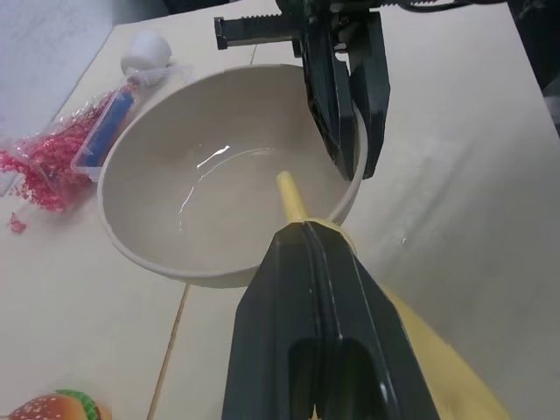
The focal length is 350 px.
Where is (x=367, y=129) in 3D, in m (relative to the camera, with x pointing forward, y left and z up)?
(0.155, -0.039, 0.037)

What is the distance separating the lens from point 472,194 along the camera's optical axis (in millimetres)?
329

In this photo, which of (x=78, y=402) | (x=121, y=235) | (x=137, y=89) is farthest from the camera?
(x=137, y=89)

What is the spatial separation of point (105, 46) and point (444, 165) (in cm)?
77.0

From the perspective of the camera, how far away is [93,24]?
29.21 inches

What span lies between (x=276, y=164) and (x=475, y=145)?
0.878 ft

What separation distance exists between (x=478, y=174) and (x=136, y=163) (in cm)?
31.6

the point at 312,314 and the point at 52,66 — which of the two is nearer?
the point at 312,314

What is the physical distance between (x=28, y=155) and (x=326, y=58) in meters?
0.468

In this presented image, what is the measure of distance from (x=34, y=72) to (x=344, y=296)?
775 millimetres

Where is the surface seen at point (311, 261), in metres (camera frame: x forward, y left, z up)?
(0.071, -0.007, -0.010)

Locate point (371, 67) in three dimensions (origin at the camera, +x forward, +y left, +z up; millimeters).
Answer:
(153, -41, 64)

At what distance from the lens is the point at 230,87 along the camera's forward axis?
19.7cm

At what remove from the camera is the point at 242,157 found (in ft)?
0.701

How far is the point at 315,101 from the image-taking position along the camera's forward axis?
0.158 metres

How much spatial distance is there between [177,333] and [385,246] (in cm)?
21.5

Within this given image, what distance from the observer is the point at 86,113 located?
1.778 ft

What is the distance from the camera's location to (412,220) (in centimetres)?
32.9

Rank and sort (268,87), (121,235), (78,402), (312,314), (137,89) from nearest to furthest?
1. (312,314)
2. (121,235)
3. (268,87)
4. (78,402)
5. (137,89)

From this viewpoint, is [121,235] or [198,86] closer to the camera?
[121,235]

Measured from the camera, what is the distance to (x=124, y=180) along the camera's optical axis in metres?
0.174

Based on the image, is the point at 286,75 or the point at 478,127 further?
the point at 478,127

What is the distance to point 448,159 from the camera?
36.3 centimetres
